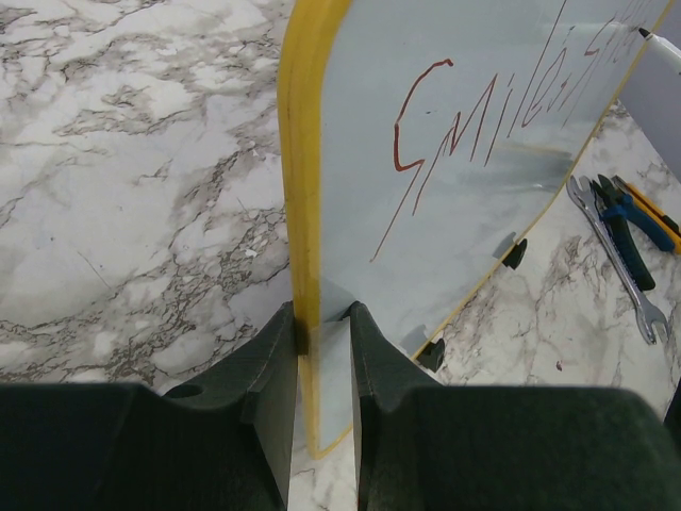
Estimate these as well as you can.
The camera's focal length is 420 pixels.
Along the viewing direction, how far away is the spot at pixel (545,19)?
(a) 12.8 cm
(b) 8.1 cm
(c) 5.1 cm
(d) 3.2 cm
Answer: (a)
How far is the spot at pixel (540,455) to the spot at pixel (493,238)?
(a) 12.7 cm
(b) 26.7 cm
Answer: (b)
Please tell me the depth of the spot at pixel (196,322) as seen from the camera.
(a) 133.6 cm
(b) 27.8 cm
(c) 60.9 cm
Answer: (b)
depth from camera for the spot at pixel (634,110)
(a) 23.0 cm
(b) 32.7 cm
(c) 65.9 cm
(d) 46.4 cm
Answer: (c)
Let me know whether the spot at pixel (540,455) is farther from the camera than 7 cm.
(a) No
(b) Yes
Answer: (a)
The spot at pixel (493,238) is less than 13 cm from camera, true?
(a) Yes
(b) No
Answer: (b)
